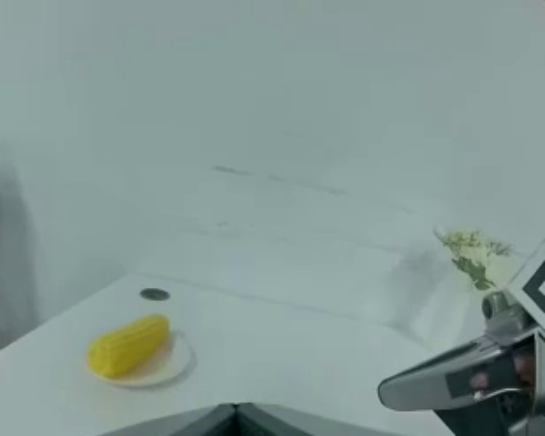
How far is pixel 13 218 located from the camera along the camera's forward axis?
0.62 m

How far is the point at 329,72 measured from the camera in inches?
26.67

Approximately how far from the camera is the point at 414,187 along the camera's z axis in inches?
27.52

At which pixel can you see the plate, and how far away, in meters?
(169, 366), 0.300 meters

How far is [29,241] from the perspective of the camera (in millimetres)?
630

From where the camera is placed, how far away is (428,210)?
2.310ft

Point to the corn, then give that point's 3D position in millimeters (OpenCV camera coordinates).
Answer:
(127, 345), at (-177, 153, 268)

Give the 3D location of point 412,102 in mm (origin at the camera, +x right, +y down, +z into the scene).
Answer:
(378, -319, 694)

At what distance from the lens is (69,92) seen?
63.2 centimetres

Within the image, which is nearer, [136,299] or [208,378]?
[208,378]

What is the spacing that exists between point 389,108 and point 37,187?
3.346ft

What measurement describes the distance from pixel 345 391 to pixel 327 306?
1.149 ft

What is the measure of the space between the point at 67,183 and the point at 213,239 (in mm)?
464

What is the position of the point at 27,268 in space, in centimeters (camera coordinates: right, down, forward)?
(-78.7, 12.6, 63.1)

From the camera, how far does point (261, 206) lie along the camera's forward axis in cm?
67.4

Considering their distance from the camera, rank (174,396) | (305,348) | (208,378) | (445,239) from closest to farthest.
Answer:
(174,396) → (208,378) → (305,348) → (445,239)

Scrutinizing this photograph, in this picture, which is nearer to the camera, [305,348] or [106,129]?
[305,348]

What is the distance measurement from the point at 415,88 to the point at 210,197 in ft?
2.07

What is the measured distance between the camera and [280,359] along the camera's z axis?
0.40 m
